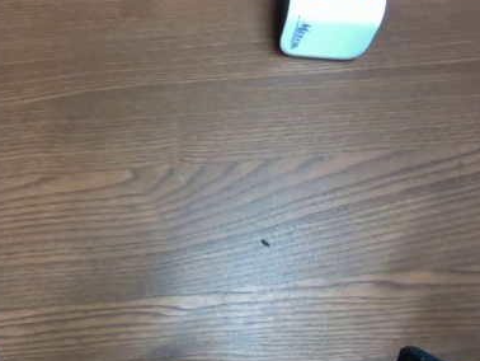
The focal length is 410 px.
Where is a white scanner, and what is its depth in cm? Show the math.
Location: (334, 17)
Edges: (285, 24), (380, 24)
Size in the image = 380 - 285 = 95 px
Physical size ≈ 8.8 cm
Distance = focal length * physical size / size in the image = 410 * 8.8 / 95 = 38.0 cm
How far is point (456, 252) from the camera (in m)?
0.385
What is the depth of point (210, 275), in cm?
37.4
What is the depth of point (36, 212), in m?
0.383
